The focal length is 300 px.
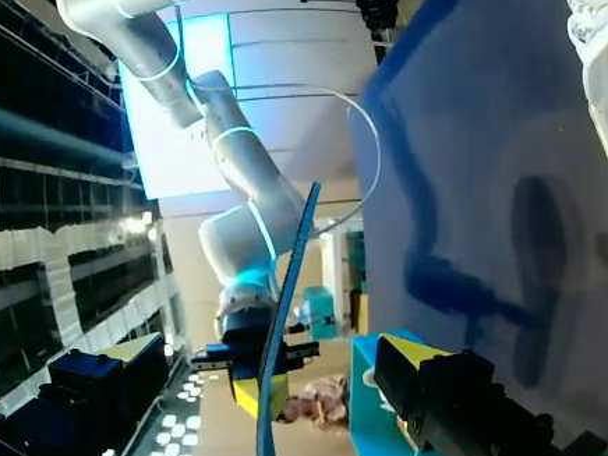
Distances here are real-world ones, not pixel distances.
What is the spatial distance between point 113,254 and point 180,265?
12.720 feet

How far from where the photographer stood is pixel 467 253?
420 mm

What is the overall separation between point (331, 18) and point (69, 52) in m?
4.796

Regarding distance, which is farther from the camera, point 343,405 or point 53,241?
point 53,241

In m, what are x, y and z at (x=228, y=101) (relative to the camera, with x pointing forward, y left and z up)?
(0.524, 0.144, 0.248)

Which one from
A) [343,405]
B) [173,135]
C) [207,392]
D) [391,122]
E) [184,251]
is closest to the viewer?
[391,122]

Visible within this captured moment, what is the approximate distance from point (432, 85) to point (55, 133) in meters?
5.218

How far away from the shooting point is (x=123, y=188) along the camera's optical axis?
5397mm

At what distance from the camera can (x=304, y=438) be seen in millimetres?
1961

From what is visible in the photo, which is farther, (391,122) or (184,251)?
(184,251)

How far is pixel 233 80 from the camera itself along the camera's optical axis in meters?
1.410

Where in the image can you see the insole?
(268, 367)

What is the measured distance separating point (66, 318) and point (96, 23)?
4.912 m

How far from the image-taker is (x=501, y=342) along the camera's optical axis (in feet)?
1.070

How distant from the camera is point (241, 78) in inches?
77.40

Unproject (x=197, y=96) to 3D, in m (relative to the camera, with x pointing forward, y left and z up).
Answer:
(0.517, 0.206, 0.262)

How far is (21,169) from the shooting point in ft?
8.906

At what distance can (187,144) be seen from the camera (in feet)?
5.072
